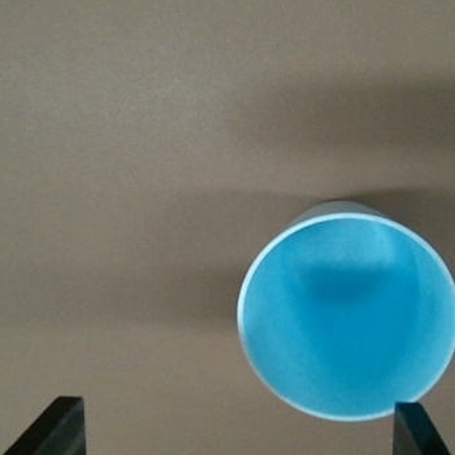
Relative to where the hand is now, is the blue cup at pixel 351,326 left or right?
That's right.
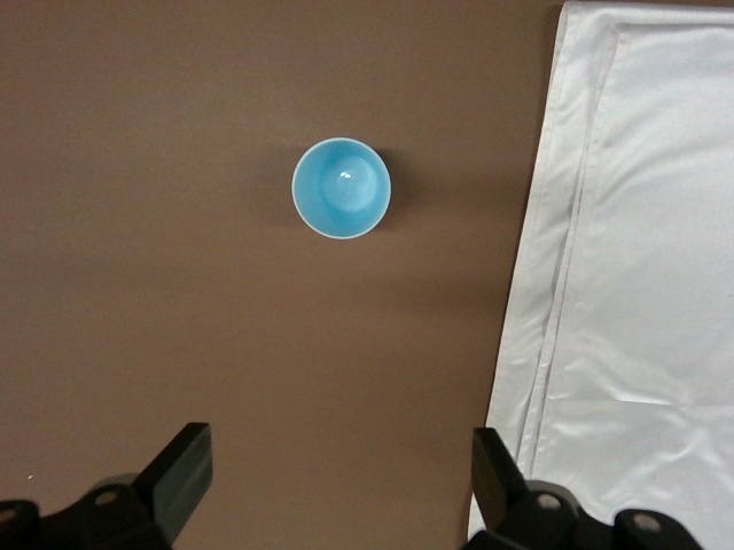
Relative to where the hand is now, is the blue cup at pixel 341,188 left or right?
That's left.
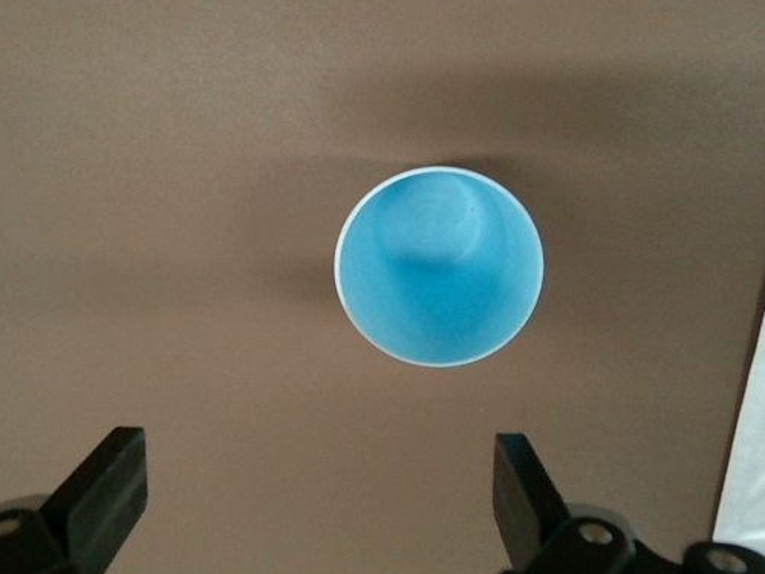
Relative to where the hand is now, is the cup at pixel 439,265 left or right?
That's right.
